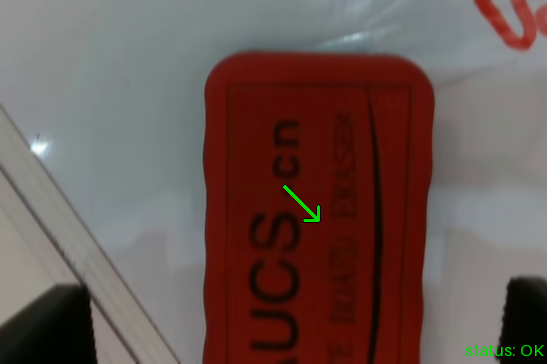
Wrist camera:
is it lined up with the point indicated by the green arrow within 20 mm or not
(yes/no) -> Yes.
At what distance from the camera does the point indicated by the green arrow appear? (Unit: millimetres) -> 159 mm.
